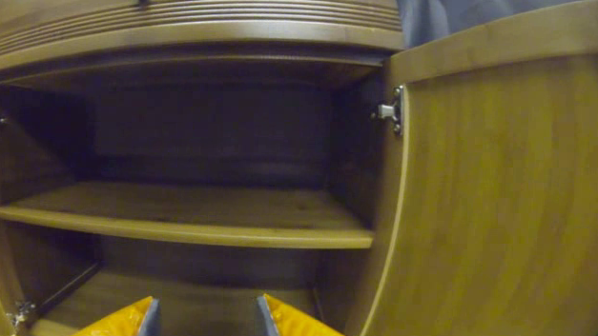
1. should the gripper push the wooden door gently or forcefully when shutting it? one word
Gently
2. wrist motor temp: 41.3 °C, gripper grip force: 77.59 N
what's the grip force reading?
77.59 N
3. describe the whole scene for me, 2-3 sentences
A wooden cabinet stands open with its right door swung out, showing a dark interior split by a horizontal shelf. The shelf looks empty, and there is a ridged band along the top of the cabinet front. Two orange gripper fingertips poke in at the bottom, and some bluish-grey fabric-like material shows at the top right.
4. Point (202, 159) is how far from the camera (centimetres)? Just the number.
60.9
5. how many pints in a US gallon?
There are 8 US pints in a US gallon.
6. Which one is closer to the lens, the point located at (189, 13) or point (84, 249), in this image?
point located at (189, 13)
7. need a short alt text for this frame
Gripper facing an open, empty wooden cabinet
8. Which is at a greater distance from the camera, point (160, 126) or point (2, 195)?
point (160, 126)
